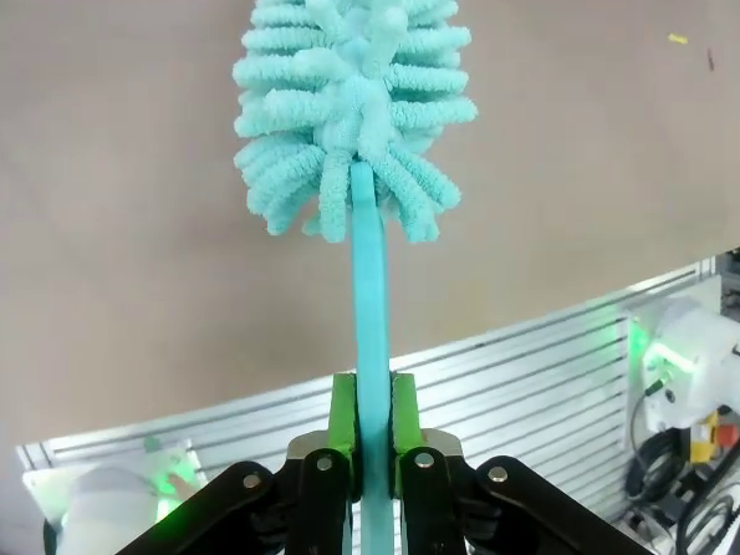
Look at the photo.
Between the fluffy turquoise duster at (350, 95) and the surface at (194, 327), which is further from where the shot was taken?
The surface at (194, 327) is further away.
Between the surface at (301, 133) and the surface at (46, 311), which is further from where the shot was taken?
The surface at (46, 311) is further away.
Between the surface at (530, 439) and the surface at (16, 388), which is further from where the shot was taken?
The surface at (530, 439) is further away.
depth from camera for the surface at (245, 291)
The depth is 30.1 cm.
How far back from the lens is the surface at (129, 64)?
The camera is 25.3 cm from the surface at (129, 64).
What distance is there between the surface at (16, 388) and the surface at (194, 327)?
Straight line: 16.7 cm.
